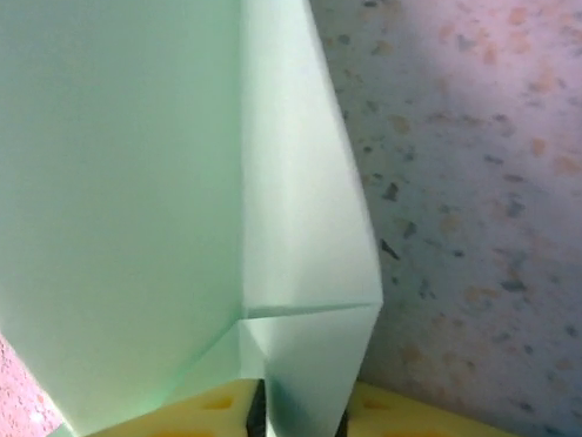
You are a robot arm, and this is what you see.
Work out whether the point at (x=566, y=356) or the paper near (x=88, y=155) is the more distant one.
=> The paper near (x=88, y=155)
Please report the distance between the lens and the point at (x=121, y=111).
=> 9 cm
What's the distance to the point at (x=1, y=55) from the camera position?
=> 8 cm
Could you estimate how far the point at (x=283, y=354) is from the camera?
=> 9 cm
How much distance separates the camera from the point at (x=433, y=187)?
=> 8 cm
